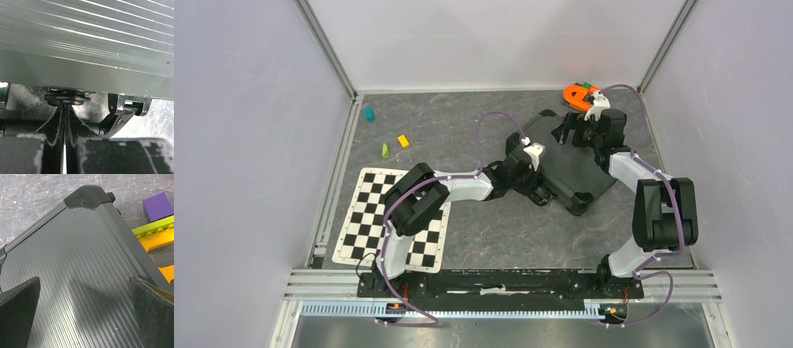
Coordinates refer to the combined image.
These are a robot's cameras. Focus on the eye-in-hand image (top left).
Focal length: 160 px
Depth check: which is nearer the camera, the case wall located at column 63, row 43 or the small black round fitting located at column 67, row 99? The case wall
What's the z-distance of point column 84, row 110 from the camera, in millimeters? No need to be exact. Around 176 mm
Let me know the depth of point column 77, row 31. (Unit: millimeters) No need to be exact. Around 66 mm
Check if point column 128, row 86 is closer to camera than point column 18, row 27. No
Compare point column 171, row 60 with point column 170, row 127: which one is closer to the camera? Point column 171, row 60
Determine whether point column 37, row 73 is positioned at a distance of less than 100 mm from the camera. Yes
